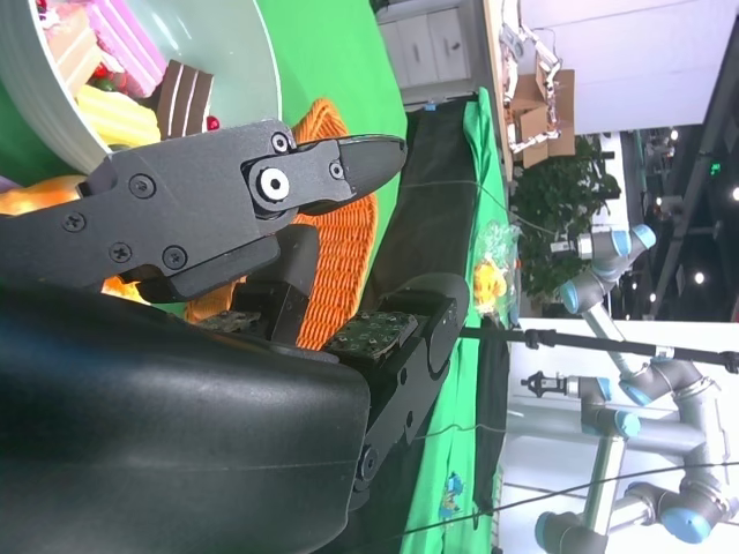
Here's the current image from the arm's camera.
Question: Please give distance of the spot at pixel column 692, row 397 from the spot at pixel column 532, row 200. [mm]
Answer: 3093 mm

Question: What's the camera depth reading for the spot at pixel column 497, row 336, in mm?
Answer: 933 mm

Question: What's farther from the viewpoint: the spot at pixel column 692, row 397 or the spot at pixel column 468, row 470?
Answer: the spot at pixel column 692, row 397

Question: Not the pixel distance, the real one: how far is the spot at pixel column 314, row 389 from the spot at pixel column 283, row 419, in mm?
Answer: 7 mm

Question: Depth ordering question: the spot at pixel column 283, row 419 in front of the spot at pixel column 707, row 398 relative to the camera?
Answer: yes

Question: Is the spot at pixel column 532, row 200 farther from the camera than the spot at pixel column 314, row 389?
Answer: yes

Question: Judging from the image, how far is the spot at pixel column 468, row 470 from the spot at pixel column 707, row 398, in mm?
Answer: 995 mm

